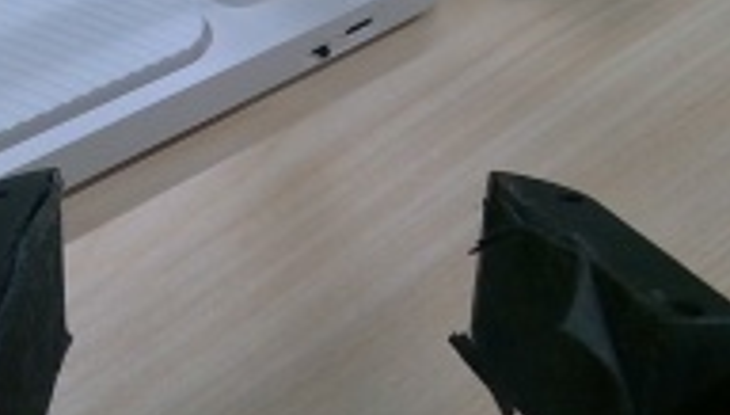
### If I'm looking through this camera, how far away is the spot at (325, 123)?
7.8 in

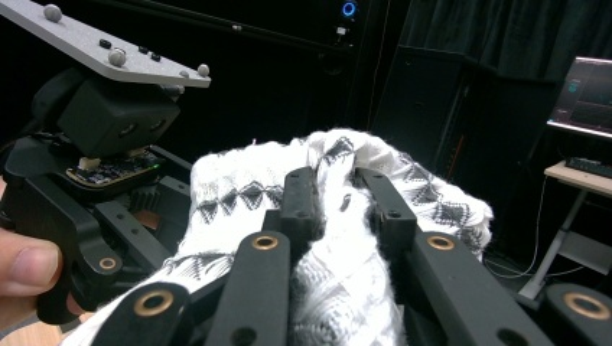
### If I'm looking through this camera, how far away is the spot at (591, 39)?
63.3 in

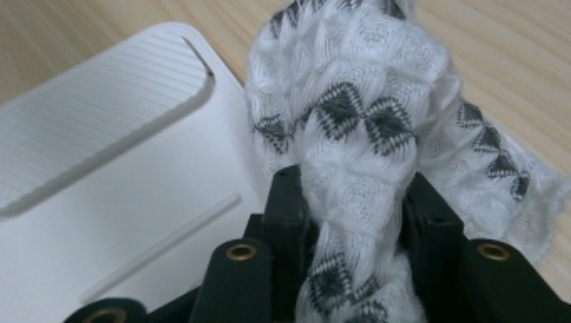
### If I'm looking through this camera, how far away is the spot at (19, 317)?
5.0 in

